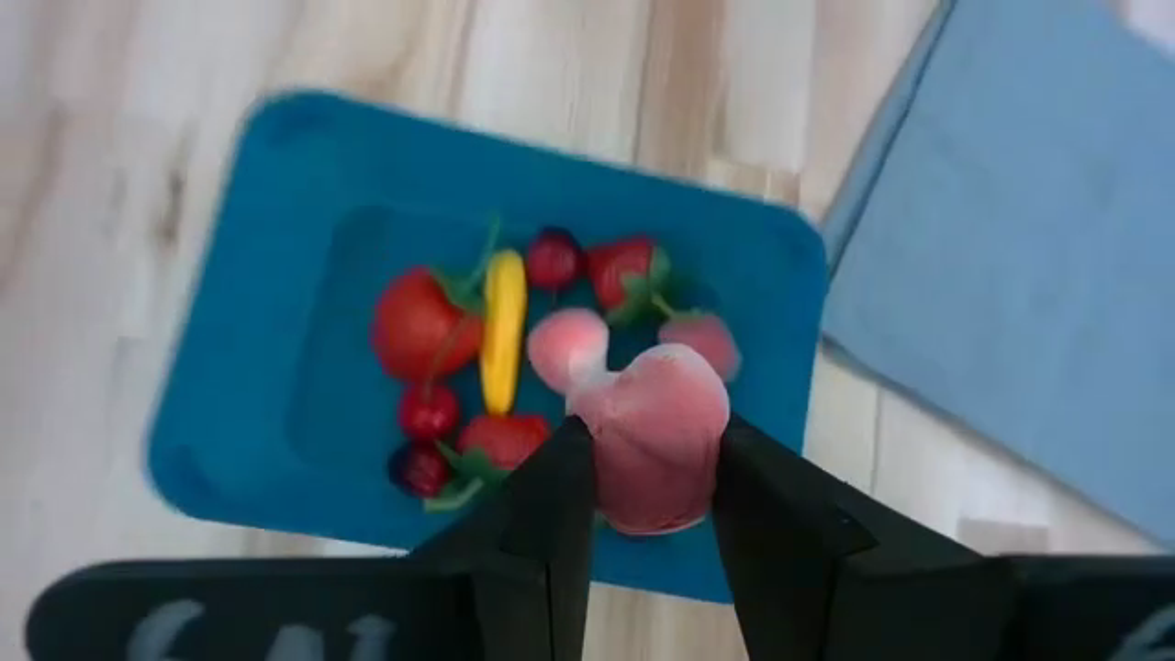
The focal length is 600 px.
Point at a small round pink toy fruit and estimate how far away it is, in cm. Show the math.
Location: (570, 336)
Opposite edges: (533, 368), (605, 324)
Span in pixels = sqrt((605 - 533)**2 + (368 - 324)**2) = 84 px
Physical span ~ 3.1 cm
Distance from the camera = focal length * physical span / span in pixels = 600 * 3.1 / 84 = 22.1 cm
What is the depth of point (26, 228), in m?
0.22
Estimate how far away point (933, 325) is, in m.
0.27
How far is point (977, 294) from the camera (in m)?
0.27
